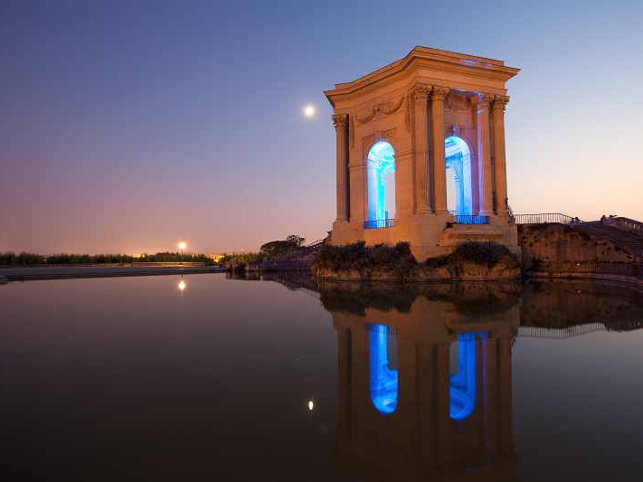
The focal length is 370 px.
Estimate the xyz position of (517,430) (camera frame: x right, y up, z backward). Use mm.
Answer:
(1526, -1467, -2826)

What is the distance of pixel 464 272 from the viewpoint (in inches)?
686

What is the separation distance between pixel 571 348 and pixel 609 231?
1983cm

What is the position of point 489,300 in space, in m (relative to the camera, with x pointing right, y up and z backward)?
(4.63, -1.64, -10.03)

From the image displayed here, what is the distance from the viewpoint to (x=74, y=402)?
3471 millimetres

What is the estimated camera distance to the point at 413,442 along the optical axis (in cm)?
272

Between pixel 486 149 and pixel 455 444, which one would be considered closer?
pixel 455 444

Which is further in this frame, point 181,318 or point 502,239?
point 502,239

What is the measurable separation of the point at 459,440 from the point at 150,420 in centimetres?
244

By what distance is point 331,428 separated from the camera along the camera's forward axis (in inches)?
116

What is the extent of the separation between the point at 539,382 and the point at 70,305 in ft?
37.0

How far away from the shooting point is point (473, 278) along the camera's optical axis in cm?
1720

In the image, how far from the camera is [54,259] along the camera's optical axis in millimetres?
35974

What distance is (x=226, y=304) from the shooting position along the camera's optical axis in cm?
1039

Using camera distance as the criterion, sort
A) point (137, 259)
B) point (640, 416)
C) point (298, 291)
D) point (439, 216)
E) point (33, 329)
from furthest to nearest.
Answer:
point (137, 259) → point (439, 216) → point (298, 291) → point (33, 329) → point (640, 416)

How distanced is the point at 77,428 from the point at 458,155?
25008 mm

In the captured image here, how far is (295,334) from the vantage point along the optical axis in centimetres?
644

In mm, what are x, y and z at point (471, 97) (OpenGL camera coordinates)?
(8726, 8341, -21205)

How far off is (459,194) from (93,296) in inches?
841

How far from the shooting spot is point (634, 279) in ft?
43.2

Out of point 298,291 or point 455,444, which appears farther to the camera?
point 298,291

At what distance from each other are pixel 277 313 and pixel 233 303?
2309 millimetres

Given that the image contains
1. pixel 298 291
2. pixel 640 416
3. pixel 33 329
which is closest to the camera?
pixel 640 416
